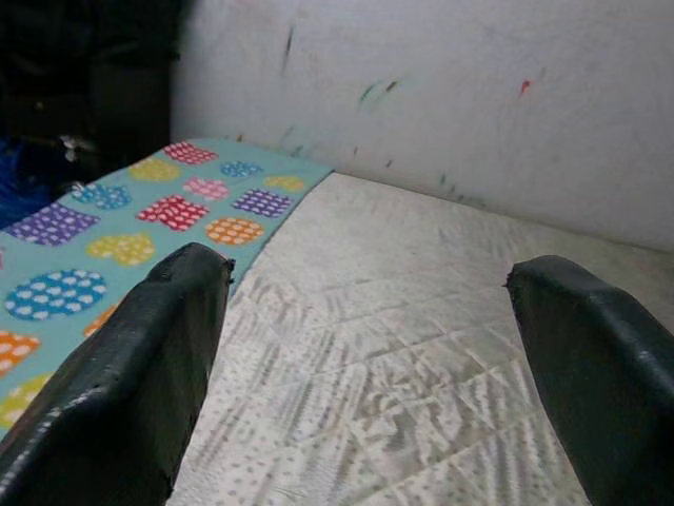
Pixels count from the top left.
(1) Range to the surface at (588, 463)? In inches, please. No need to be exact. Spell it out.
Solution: Three inches
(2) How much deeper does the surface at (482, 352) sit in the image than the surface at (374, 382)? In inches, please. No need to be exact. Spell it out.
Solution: Four inches
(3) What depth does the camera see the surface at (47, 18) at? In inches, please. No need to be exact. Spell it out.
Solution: Forty-one inches
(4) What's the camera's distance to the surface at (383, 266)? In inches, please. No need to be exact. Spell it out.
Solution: Thirty-seven inches
